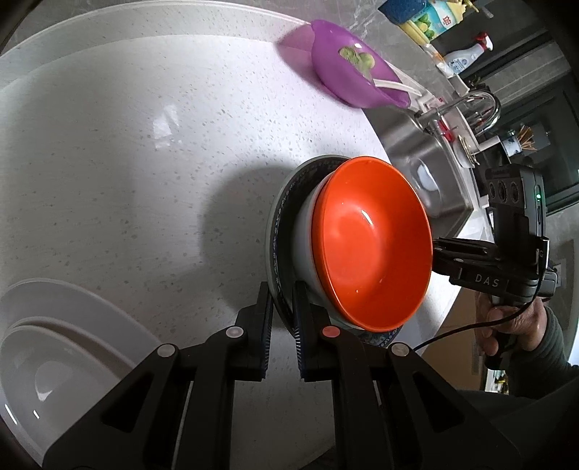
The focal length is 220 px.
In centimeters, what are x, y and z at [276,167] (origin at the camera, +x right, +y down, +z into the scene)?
(-0.8, -5.4, 17.9)

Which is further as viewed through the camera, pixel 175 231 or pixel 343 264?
pixel 343 264

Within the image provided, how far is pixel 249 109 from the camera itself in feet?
0.599

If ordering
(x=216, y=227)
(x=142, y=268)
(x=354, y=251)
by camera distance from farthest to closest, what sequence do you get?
(x=354, y=251)
(x=216, y=227)
(x=142, y=268)

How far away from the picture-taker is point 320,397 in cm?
14.8

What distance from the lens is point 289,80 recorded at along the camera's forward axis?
0.225 m

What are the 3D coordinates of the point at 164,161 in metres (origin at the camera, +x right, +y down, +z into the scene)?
(-0.086, -0.050, 0.134)

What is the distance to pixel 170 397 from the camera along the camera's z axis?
48 mm

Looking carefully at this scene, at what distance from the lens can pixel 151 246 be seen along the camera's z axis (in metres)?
0.119

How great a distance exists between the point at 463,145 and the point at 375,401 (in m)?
1.458

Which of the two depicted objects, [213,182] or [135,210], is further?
[213,182]

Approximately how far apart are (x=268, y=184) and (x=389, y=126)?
981mm

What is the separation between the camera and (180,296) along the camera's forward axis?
12.0 cm

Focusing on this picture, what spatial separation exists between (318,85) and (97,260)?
314 millimetres

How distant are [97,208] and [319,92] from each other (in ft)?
0.913

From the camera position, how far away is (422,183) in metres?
1.082

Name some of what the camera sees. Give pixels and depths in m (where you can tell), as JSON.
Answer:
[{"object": "dark blue patterned plate", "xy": [282, 224]}, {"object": "white bowl", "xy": [304, 246], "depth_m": 0.119}, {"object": "orange bowl", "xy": [368, 246], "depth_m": 0.176}]

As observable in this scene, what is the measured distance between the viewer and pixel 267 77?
0.684 feet
